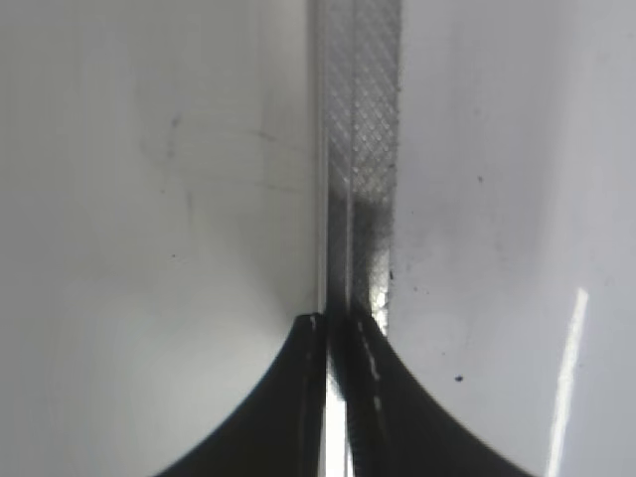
<question>i need the depth for the spot at pixel (68, 170)
Round it.</question>
<answer>Depth: 0.11 m.</answer>
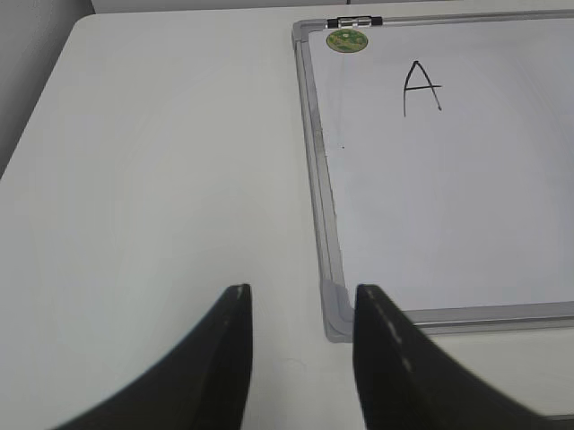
<question>i need the depth for the spot at pixel (289, 342)
Round it.</question>
<answer>Depth: 0.34 m.</answer>
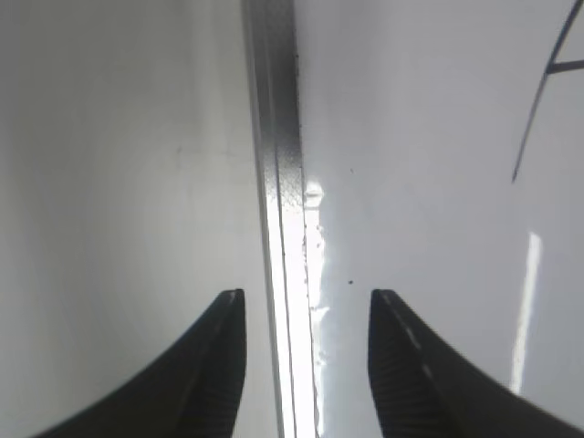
<question>i need the depth for the spot at pixel (317, 123)
Round it.</question>
<answer>Depth: 0.18 m.</answer>
